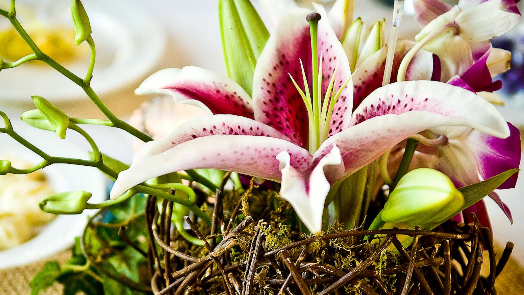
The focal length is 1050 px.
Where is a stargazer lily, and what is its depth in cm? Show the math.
Position in the image: (299, 119)
Edge pixels: (136, 154), (487, 103)
Apparent span = sqrt((487 - 136)**2 + (154 - 103)**2) = 355 px
True span ~ 17.5 cm
Depth = focal length * true span / apparent span = 1050 * 17.5 / 355 = 51.8 cm
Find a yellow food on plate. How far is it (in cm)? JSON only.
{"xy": [42, 39], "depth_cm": 105.0}
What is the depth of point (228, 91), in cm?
54.8
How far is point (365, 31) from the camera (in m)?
0.567
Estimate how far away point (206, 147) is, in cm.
50.3
